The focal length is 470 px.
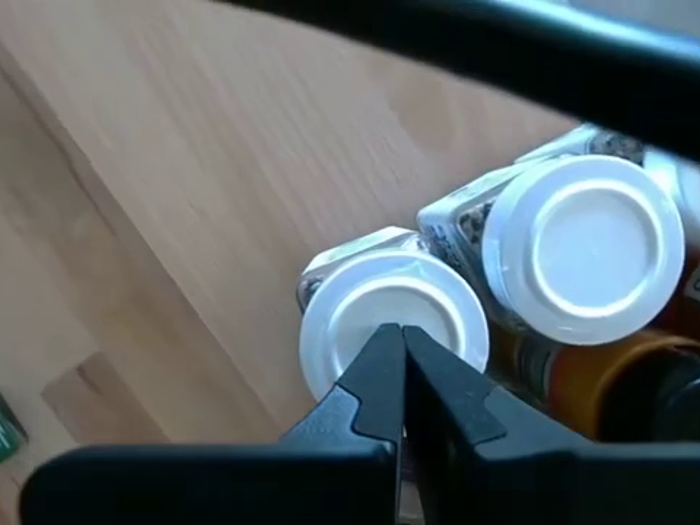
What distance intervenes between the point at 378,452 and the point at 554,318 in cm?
8.2

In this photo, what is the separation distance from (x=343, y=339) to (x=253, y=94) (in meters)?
0.138

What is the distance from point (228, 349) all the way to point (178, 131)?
98 mm

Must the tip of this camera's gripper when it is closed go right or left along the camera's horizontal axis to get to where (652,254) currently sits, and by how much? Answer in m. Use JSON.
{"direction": "right", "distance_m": 0.054}

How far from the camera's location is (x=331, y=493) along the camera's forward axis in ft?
0.114

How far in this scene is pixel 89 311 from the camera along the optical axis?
25.9 centimetres

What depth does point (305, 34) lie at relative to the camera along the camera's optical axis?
0.200 metres

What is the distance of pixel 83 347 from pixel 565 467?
0.279 metres

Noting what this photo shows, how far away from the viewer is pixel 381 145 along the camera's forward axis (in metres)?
0.205

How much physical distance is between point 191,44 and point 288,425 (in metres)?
0.174

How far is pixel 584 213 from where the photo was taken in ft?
0.331

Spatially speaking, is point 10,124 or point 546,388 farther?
point 10,124

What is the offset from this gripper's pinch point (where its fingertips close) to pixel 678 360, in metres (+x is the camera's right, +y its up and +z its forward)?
(0.072, -0.006, 0.009)

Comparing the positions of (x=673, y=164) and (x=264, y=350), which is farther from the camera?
(x=264, y=350)

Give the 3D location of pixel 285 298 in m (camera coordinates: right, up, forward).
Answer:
(-0.029, -0.016, 0.212)

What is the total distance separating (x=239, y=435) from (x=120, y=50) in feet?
0.665

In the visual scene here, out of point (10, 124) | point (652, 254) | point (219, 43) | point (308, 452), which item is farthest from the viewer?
point (10, 124)

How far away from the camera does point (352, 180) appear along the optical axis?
8.14 inches

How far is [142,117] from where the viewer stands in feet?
0.669

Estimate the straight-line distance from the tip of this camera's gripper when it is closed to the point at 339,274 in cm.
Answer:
2.2

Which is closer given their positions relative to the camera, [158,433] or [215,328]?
[215,328]

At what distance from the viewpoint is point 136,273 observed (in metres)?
0.257

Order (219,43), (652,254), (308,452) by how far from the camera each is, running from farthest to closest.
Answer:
(219,43) → (652,254) → (308,452)

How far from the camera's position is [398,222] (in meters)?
0.208

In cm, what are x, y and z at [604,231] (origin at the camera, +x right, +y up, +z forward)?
(5.5, 0.7, 10.1)

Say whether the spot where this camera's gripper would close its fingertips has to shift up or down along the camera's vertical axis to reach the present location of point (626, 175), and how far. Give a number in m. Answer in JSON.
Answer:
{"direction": "up", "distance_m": 0.038}

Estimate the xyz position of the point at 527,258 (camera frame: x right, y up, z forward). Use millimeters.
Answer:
(39, 1, 102)
